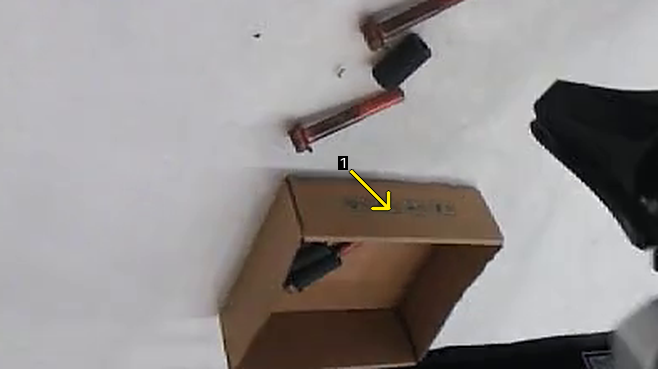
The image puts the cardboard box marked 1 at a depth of 53.8 centimetres.
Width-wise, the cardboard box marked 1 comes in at 16.8 centimetres.
